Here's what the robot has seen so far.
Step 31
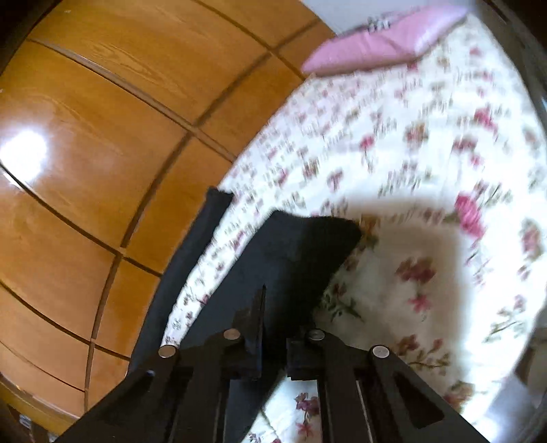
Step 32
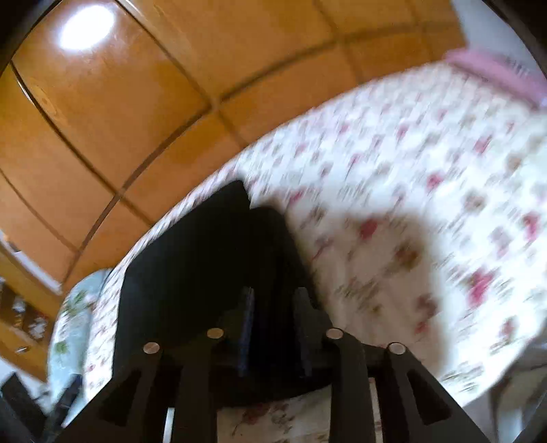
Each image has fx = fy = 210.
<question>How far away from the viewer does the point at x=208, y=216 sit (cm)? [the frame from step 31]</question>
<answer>The point at x=208, y=216 sits about 38.3 cm away.</answer>
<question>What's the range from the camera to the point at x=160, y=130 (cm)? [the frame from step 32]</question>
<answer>About 41.9 cm.</answer>
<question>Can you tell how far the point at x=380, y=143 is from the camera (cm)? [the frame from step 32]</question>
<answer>Approximately 23.4 cm.</answer>
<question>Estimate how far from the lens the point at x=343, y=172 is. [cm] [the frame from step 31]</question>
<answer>Roughly 18.0 cm from the viewpoint.</answer>
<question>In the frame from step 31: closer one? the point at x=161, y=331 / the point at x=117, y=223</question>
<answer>The point at x=161, y=331 is closer.</answer>
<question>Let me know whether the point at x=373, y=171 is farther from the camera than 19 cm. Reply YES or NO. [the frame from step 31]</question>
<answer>NO</answer>
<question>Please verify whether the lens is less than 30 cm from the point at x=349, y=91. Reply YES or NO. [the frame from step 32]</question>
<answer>NO</answer>
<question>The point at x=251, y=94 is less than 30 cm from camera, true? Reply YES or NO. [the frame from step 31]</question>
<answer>NO</answer>
